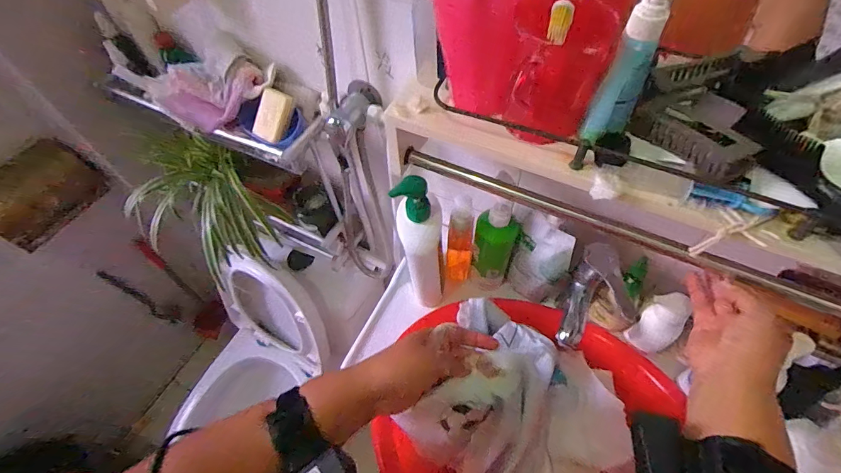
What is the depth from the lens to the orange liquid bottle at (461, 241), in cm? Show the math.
Opposite edges: (461, 195), (457, 285)
Actual size parallel to the image plane ≈ 14.6 cm
Apparent size = √((461 - 457)² + (285 - 195)²) = 90 px
Focal length ≈ 390 px
Distance from the camera = focal length × actual size / apparent size = 390 × 14.6 / 90 = 63.3 cm
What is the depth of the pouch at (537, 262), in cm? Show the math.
Opposite edges: (556, 217), (529, 300)
Actual size parallel to the image plane ≈ 13.3 cm
Apparent size = √((556 - 529)² + (300 - 217)²) = 87 px
Distance from the camera = focal length × actual size / apparent size = 390 × 13.3 / 87 = 59.6 cm
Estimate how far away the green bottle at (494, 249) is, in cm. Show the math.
Opposite edges: (501, 200), (491, 289)
Actual size parallel to the image plane ≈ 13.9 cm
Apparent size = √((501 - 491)² + (289 - 200)²) = 90 px
Distance from the camera = focal length × actual size / apparent size = 390 × 13.9 / 90 = 60.2 cm
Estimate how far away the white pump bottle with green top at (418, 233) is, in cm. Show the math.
Opposite edges: (408, 174), (437, 304)
Actual size parallel to the image plane ≈ 20.0 cm
Apparent size = √((437 - 408)² + (304 - 174)²) = 133 px
Distance from the camera = focal length × actual size / apparent size = 390 × 20.0 / 133 = 58.6 cm
